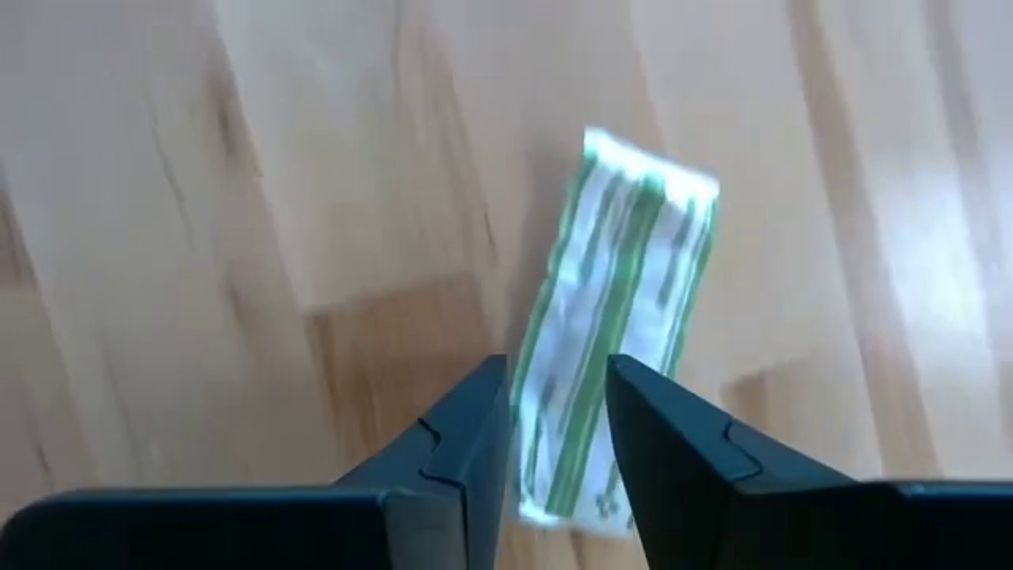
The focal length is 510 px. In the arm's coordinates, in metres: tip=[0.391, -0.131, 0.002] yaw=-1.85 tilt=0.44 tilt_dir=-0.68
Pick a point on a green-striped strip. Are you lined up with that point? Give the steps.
Green-striped strip: at (616, 323)
Spot straight below the gripper: (557, 366)
Offset right in the picture ≈ 0.014 m
Offset up in the picture ≈ 0.010 m
Picture right, in the arm's axes = (cos(yaw), sin(yaw)) = (cos(-1.85), sin(-1.85)) = (-0.276, -0.961)
Picture up, in the arm's axes = (-sin(yaw), cos(yaw)) = (0.961, -0.276)
Move = offset right × picture right + offset up × picture up = 0.014 × (-0.276, -0.961) + 0.010 × (0.961, -0.276) = (0.006, -0.016) m
Target = tip + move = (0.391, -0.131) + (0.006, -0.016) = (0.397, -0.147) m
Distance to move = √(0.006² + (-0.016)²) = 0.017 m
Lined up (within 0.02 m)? 0.017 < 0.02, so yes
